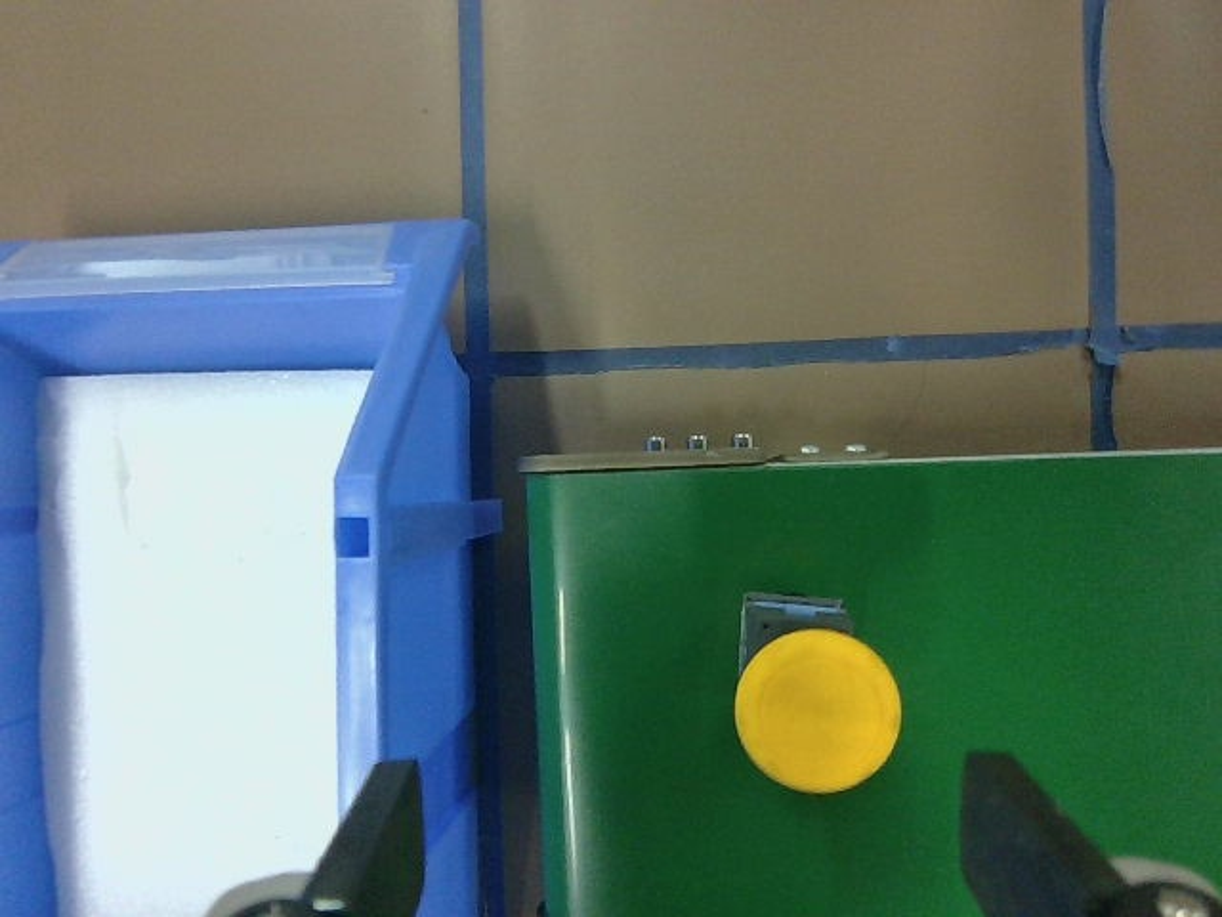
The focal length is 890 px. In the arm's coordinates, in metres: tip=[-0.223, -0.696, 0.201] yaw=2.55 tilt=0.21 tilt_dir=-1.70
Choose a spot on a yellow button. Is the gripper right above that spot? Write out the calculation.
Yellow button: at (816, 702)
Spot straight below the gripper: (695, 668)
Offset right in the image ≈ 0.036 m
Offset up in the image ≈ -0.007 m
Image right, in the arm's axes = (cos(yaw), sin(yaw)) = (cos(2.55), sin(2.55)) = (-0.830, 0.558)
Image up, in the arm's axes = (-sin(yaw), cos(yaw)) = (-0.558, -0.830)
Move = offset right × image right + offset up × image up = 0.036 × (-0.830, 0.558) + (-0.007) × (-0.558, -0.830) = (-0.026, 0.026) m
Target = tip + move = (-0.223, -0.696) + (-0.026, 0.026) = (-0.249, -0.670) m
Length of the move = √((-0.026)² + 0.026²) = 0.037 m
Lined up (within 0.02 m)? 0.037 ≥ 0.02, so no
